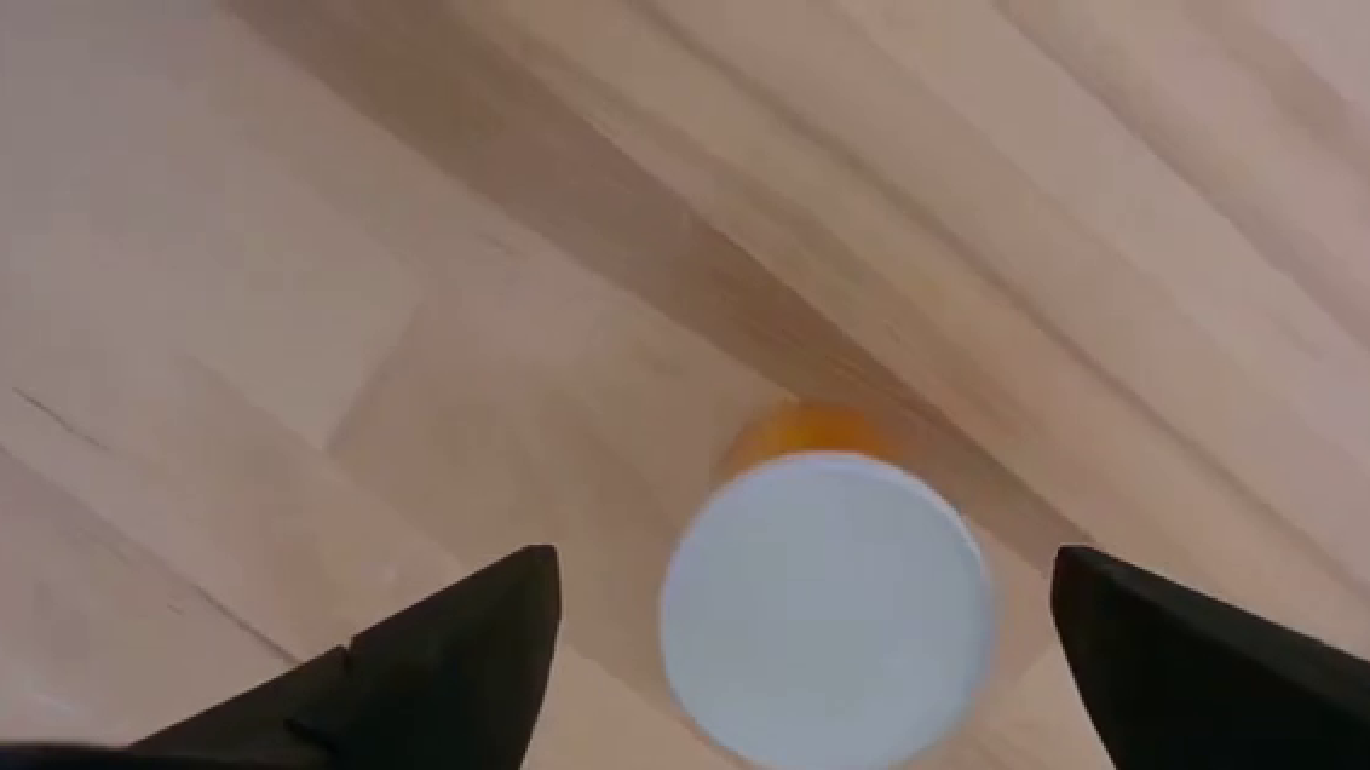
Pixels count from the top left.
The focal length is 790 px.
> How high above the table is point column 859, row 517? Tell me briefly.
It's 6.5 cm up.
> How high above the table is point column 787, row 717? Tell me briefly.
It's 6.6 cm up.
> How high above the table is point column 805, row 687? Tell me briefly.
Its height is 6.6 cm.
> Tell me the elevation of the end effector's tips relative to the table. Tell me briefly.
I'd estimate 5.9 cm.
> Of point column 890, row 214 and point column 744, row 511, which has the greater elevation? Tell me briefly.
It's point column 744, row 511.
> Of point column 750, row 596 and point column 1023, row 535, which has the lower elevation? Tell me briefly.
Point column 1023, row 535 is lower.
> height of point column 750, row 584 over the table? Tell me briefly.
It's 6.5 cm up.
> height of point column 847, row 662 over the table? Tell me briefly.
Its height is 6.6 cm.
